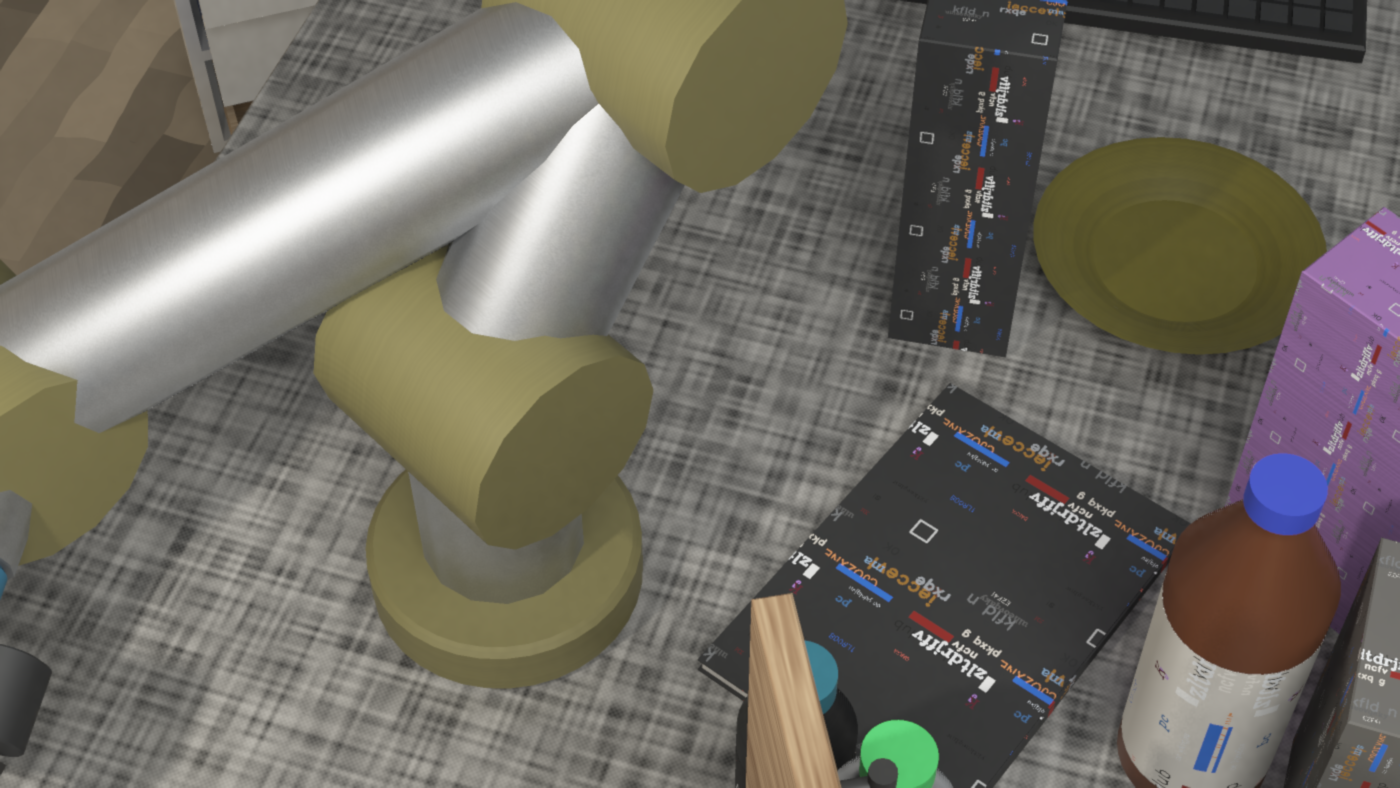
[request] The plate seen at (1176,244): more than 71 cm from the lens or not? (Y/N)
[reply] Y
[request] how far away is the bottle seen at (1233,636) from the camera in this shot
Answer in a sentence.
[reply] The distance from the camera to the bottle seen at (1233,636) is 87.2 cm.
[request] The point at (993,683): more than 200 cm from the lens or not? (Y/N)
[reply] N
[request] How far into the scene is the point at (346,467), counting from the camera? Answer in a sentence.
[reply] The estimated depth of the point at (346,467) from the camera is 111.0 cm.
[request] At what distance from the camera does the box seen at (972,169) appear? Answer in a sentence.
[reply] Looking through the camera, the box seen at (972,169) is about 104.9 cm away.
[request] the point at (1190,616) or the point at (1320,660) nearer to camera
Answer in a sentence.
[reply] Of the point at (1190,616) and the point at (1320,660), nearest the camera position is the point at (1190,616).
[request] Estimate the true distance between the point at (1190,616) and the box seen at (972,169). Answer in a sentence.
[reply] The segment joining the point at (1190,616) and the box seen at (972,169) has a length of 26.9 cm.
